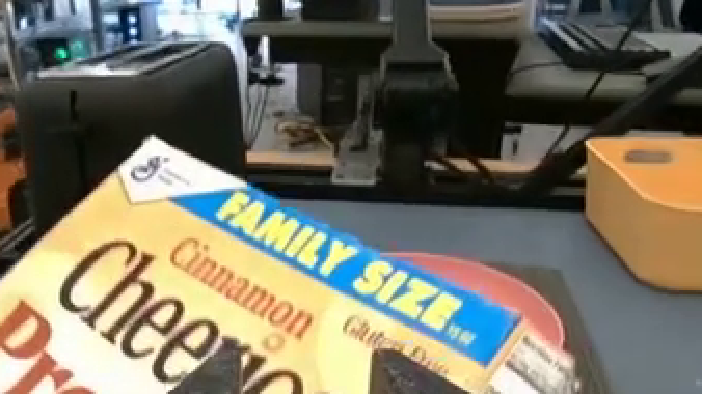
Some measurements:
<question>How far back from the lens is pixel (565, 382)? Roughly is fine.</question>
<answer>9 inches.</answer>
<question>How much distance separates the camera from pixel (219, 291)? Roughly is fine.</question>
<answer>10 inches.</answer>
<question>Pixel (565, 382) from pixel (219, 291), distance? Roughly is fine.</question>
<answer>5 inches.</answer>
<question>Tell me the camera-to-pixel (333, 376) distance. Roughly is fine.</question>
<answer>9 inches.</answer>
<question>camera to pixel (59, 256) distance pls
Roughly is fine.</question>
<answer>11 inches.</answer>
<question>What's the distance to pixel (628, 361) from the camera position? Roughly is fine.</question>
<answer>19 inches.</answer>
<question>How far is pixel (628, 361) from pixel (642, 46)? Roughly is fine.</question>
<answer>33 inches.</answer>
